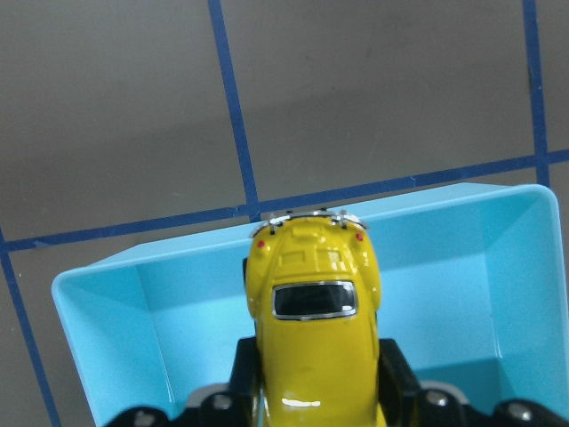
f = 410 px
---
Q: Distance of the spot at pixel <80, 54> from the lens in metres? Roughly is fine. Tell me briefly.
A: That's 0.34 m.
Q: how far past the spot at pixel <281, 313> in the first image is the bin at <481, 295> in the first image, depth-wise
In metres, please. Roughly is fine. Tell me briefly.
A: It's 0.22 m farther away.
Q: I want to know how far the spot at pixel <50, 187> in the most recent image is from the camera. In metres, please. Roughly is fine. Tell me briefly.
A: The depth is 0.37 m.
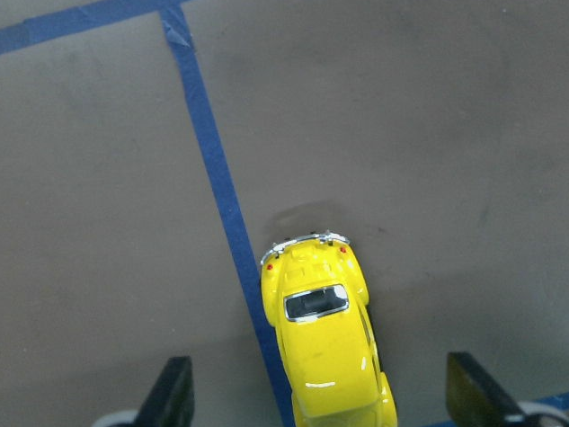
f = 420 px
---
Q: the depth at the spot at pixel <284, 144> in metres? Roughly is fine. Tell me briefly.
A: Its depth is about 0.19 m.
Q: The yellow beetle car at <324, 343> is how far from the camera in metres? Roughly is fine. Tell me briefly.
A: 0.16 m.
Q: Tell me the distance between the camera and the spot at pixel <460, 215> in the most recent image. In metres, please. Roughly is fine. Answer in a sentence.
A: The spot at pixel <460, 215> in the most recent image sits about 0.19 m away.
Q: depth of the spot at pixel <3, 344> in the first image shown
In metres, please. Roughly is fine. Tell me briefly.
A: Estimated at 0.40 m.
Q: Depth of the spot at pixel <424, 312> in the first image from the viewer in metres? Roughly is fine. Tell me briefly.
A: Depth: 0.36 m.
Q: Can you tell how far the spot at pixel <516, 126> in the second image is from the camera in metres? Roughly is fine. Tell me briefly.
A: Maybe 0.19 m.
